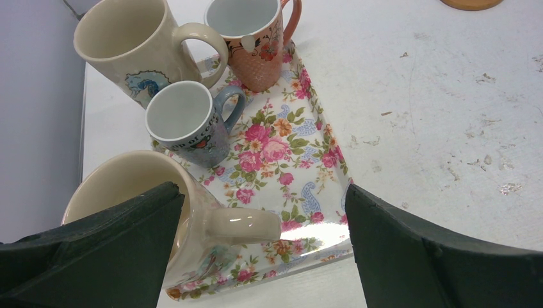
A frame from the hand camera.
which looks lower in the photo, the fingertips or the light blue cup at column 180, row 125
the fingertips
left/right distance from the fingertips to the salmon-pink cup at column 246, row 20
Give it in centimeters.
2.5 centimeters to the left
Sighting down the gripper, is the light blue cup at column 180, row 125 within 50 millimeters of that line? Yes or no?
no
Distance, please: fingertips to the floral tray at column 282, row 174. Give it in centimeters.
16.5 centimeters
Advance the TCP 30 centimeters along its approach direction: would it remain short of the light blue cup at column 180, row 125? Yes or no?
no
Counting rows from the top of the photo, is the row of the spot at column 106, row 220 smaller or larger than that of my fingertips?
larger
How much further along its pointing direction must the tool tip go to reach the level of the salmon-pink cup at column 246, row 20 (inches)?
9.5 inches
